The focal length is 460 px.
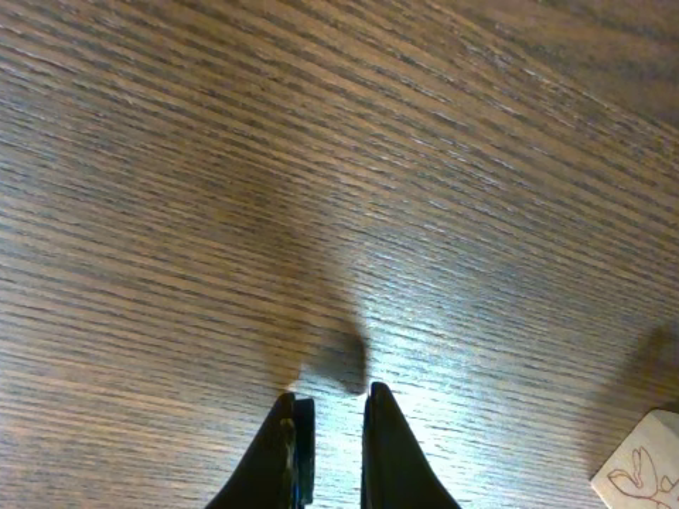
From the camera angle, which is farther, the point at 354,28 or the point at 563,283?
the point at 563,283

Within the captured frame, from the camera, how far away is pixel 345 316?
93 mm

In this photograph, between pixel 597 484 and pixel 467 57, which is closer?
pixel 467 57

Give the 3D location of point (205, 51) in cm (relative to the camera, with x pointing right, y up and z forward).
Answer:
(-2.0, 3.1, 6.8)

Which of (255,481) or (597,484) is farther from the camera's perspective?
(597,484)

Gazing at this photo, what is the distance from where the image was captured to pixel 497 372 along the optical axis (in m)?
0.108

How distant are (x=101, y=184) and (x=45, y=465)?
0.065 meters

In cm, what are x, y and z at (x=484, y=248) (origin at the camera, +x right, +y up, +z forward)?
(2.9, 0.1, 9.3)

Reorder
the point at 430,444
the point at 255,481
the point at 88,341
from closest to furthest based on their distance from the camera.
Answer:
1. the point at 255,481
2. the point at 88,341
3. the point at 430,444

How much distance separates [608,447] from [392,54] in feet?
0.395

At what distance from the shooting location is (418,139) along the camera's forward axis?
0.081 metres

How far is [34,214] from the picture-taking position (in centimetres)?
7.3

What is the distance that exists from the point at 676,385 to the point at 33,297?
151mm

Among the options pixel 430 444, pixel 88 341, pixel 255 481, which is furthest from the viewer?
pixel 430 444

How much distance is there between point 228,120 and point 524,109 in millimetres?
52

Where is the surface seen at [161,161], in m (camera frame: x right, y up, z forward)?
(-0.029, 0.015, 0.074)

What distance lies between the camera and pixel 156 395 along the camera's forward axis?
93 mm

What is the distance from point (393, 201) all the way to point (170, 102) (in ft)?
0.136

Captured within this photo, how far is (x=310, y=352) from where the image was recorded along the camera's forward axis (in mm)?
96

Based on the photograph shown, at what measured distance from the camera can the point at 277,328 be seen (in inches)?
3.60

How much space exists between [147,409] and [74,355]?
1.9 cm

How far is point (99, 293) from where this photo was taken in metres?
0.081

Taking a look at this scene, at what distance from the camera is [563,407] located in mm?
117
